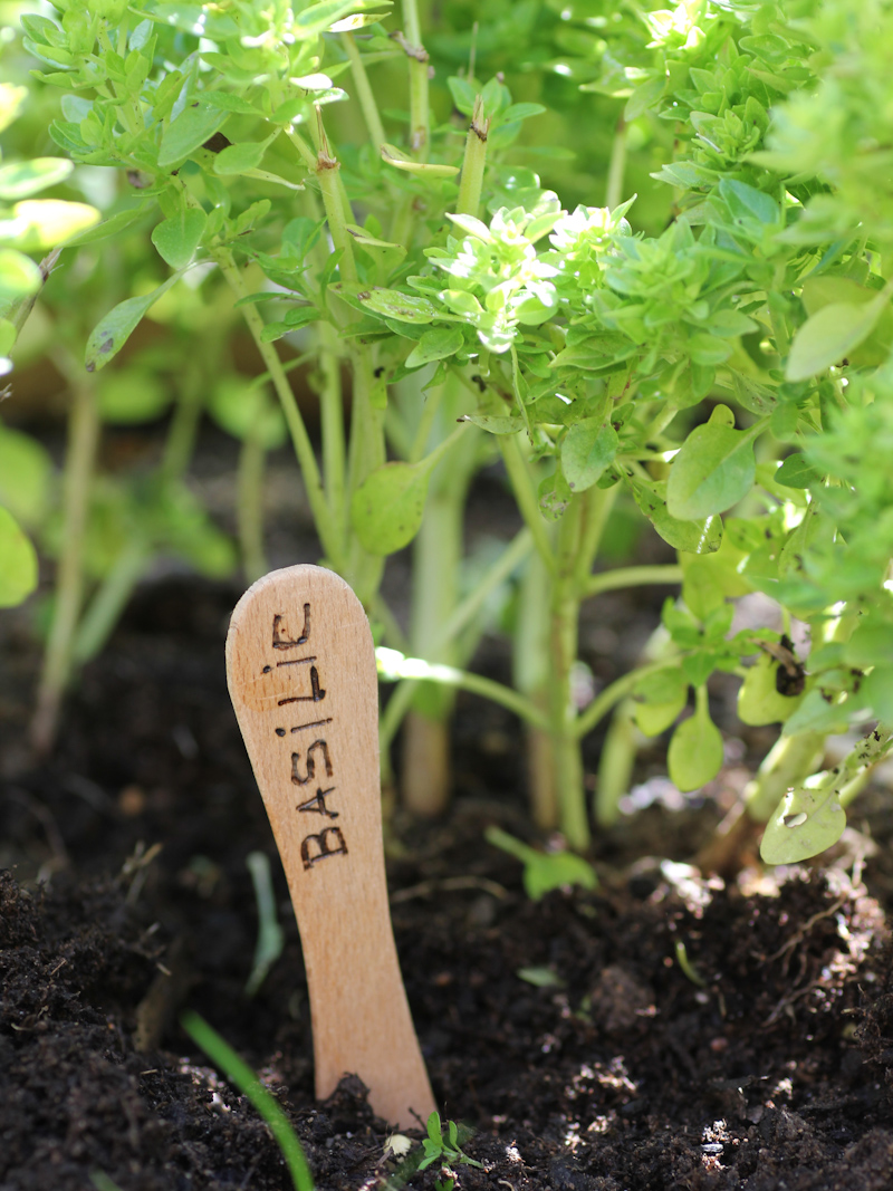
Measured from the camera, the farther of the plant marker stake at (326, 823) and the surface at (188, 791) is the surface at (188, 791).
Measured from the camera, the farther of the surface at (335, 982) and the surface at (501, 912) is the surface at (501, 912).
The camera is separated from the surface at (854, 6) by 14 cm.
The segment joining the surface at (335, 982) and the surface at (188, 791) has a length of 9 cm.
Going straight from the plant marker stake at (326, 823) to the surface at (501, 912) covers 6 cm.
